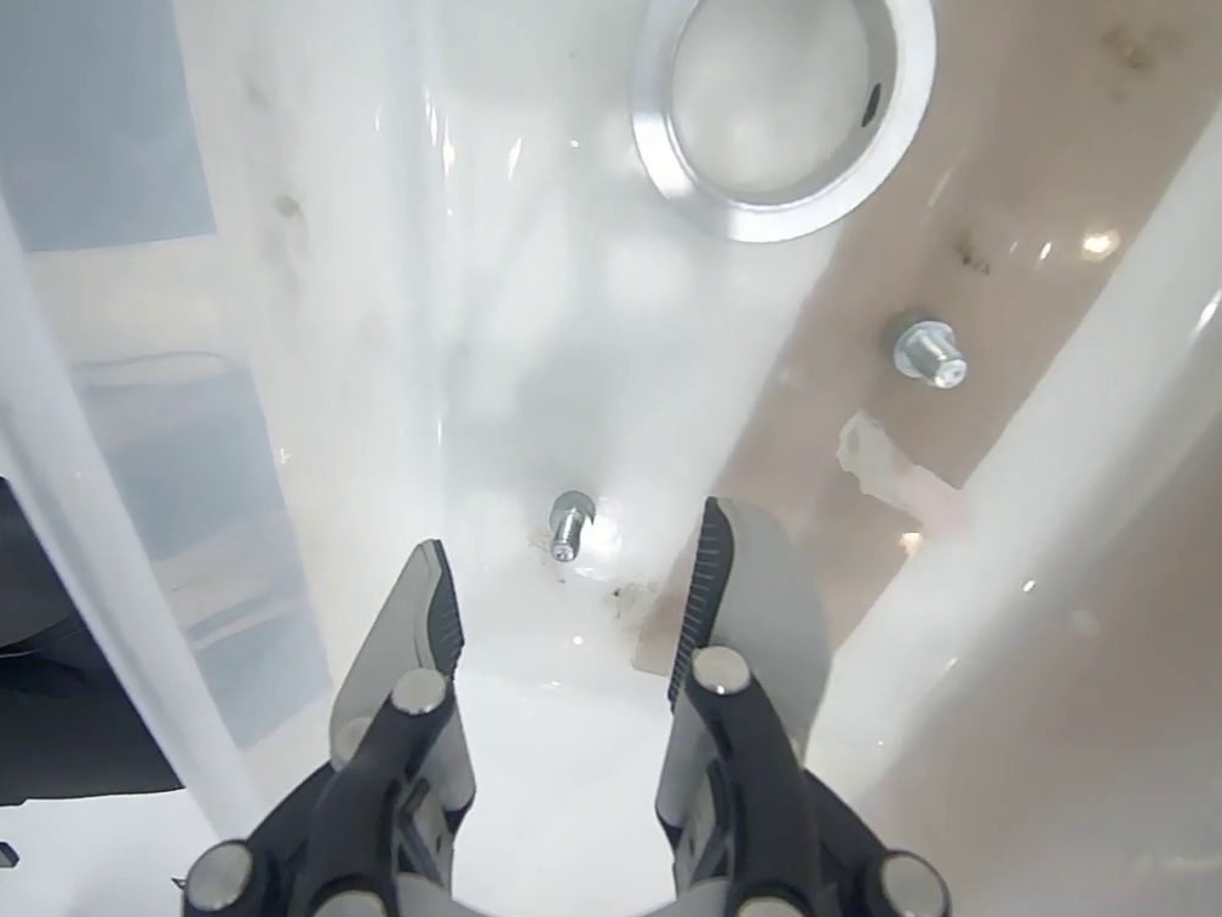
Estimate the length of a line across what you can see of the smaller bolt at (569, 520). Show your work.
True size ≈ 2.1 cm
Edges: (552, 558), (582, 493)
Size in pixels = √((582 - 552)² + (558 - 493)²) = 72 px
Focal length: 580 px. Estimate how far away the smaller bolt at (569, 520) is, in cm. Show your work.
Depth = focal length · true size / size in pixels = 580 · 2.1 / 72 = 16.9 cm
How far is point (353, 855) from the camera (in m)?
0.066
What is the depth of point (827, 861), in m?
0.072
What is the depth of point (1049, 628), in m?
0.172
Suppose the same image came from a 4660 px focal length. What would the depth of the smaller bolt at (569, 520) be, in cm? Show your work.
Depth = focal length · true size / size in pixels = 4660 · 2.1 / 72 = 135.9 cm
